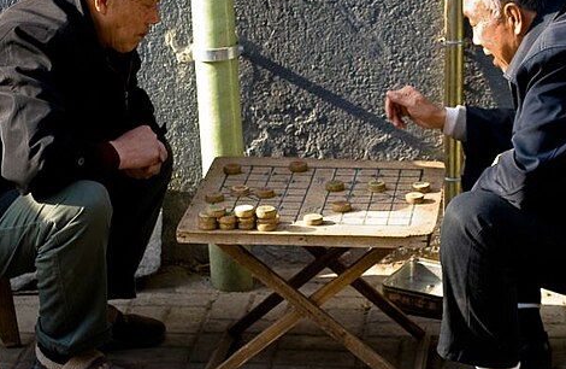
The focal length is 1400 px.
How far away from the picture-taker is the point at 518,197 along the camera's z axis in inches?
160

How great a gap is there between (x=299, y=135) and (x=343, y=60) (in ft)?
1.15

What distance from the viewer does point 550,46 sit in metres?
3.97

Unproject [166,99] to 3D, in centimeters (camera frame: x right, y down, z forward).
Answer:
(-46, -33, 552)

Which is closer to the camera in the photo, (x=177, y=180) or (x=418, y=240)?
(x=418, y=240)

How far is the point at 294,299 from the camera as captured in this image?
4442 millimetres

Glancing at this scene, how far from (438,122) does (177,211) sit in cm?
147

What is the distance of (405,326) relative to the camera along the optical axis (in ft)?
15.9

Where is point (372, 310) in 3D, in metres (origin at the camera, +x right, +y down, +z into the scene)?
(0.34, 0.47, 5.22)

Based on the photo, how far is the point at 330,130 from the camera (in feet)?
18.0

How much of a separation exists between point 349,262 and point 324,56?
82 centimetres

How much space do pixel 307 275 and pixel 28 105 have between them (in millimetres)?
1115

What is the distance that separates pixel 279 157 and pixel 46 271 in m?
1.18

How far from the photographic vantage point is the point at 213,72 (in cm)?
520

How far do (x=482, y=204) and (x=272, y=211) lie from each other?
649 millimetres

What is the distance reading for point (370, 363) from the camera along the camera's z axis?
4483 millimetres

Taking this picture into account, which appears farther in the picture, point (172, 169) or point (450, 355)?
point (172, 169)

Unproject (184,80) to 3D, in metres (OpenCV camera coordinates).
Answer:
(-0.39, -0.41, 5.50)

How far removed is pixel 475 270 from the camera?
13.5 ft

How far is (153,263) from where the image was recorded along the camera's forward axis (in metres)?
5.59

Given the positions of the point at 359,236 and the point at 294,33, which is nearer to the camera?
the point at 359,236
